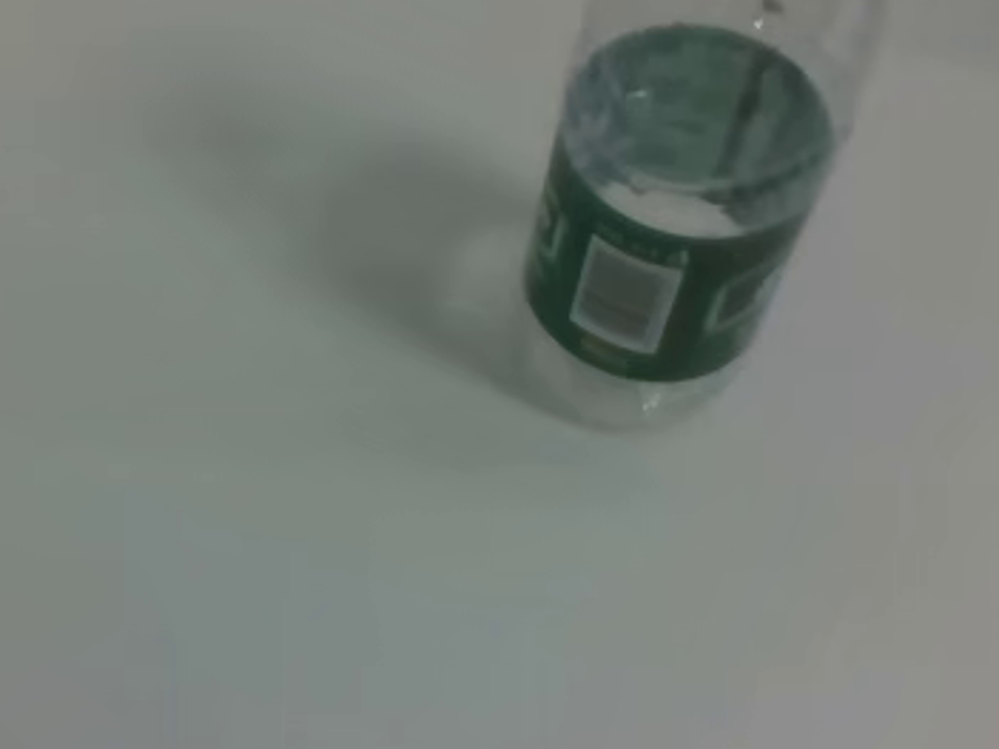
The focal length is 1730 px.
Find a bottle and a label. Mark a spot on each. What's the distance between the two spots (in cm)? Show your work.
Bottle: at (735, 24), depth ≈ 32.8 cm
Label: at (695, 132), depth ≈ 33.8 cm
Gap across the image ≈ 1.9 cm
Depth gap = 33.8 - 32.8 = 1.0 cm
Straight-line distance = sqrt(gap across the image^2 + depth gap^2) = sqrt(1.9^2 + 1.0^2) = 2.1 cm
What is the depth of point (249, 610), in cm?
37.6
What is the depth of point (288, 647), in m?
0.370
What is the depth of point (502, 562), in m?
0.387
